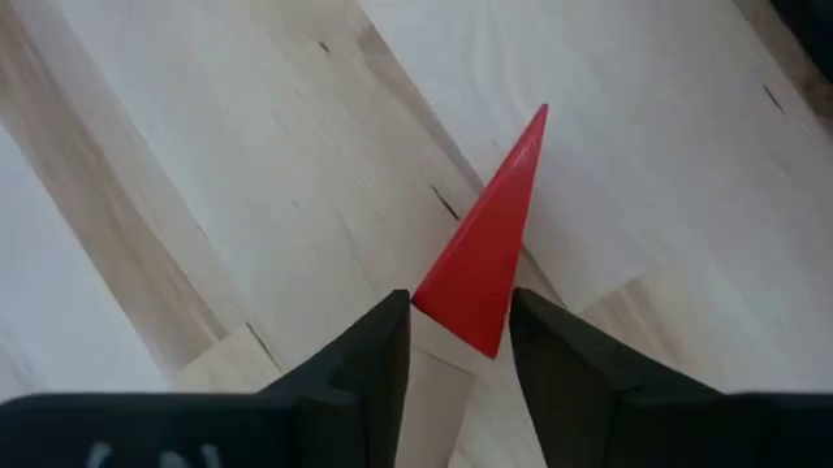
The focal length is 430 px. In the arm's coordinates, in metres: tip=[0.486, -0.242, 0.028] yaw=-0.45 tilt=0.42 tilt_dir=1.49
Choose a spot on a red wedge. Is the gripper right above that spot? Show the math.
Red wedge: at (484, 245)
Where the gripper would land: (463, 307)
Error right in the picture ≈ 0.006 m
Error up in the picture ≈ 0.016 m
Picture right, in the arm's axes = (cos(yaw), sin(yaw)) = (cos(-0.45), sin(-0.45)) = (0.900, -0.435)
Picture up, in the arm's axes = (-sin(yaw), cos(yaw)) = (0.435, 0.900)
Move = error right · picture right + error up · picture up = 0.006 · (0.900, -0.435) + 0.016 · (0.435, 0.900) = (0.012, 0.012) m
Target = tip + move = (0.486, -0.242) + (0.012, 0.012) = (0.498, -0.230) m
Distance to move = √(0.012² + 0.012²) = 0.017 m
Lined up (within 0.02 m)? 0.017 < 0.02, so yes
